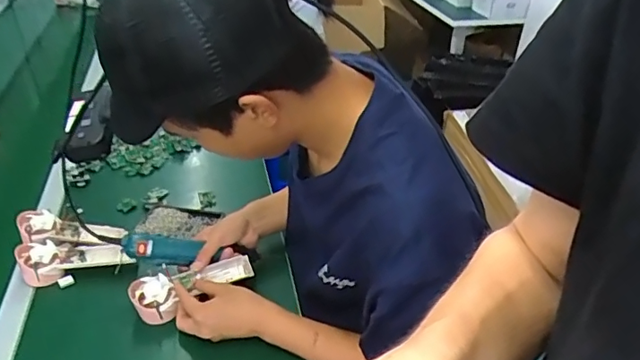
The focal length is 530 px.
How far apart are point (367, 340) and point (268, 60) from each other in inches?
13.19

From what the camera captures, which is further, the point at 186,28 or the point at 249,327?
the point at 249,327

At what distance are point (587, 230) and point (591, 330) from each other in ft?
0.20

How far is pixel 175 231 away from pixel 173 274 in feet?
0.50

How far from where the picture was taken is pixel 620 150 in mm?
246

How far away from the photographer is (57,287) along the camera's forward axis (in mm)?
837

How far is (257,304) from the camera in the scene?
0.73m

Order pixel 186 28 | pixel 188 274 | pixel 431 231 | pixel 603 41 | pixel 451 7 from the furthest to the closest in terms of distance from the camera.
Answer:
1. pixel 451 7
2. pixel 188 274
3. pixel 431 231
4. pixel 186 28
5. pixel 603 41

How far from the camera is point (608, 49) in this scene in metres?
0.25

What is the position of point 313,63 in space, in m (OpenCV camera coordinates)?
(-0.007, -0.123, 0.557)

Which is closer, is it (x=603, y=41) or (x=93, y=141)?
(x=603, y=41)

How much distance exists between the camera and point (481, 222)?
0.59 metres

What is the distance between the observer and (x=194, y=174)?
1155mm

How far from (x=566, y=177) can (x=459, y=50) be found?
2.18 metres

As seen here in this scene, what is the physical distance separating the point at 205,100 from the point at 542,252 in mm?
311

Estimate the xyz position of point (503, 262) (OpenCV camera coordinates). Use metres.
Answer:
(0.128, 0.058, 0.370)

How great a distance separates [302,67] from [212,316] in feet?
1.17

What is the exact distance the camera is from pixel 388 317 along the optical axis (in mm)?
569

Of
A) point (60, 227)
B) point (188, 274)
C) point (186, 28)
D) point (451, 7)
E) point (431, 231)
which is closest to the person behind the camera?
point (186, 28)

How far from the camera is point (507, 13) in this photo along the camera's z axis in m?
2.19

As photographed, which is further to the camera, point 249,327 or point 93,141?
point 249,327

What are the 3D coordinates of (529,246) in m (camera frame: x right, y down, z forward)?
(0.151, 0.048, 0.383)

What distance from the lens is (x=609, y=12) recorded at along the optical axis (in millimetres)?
244
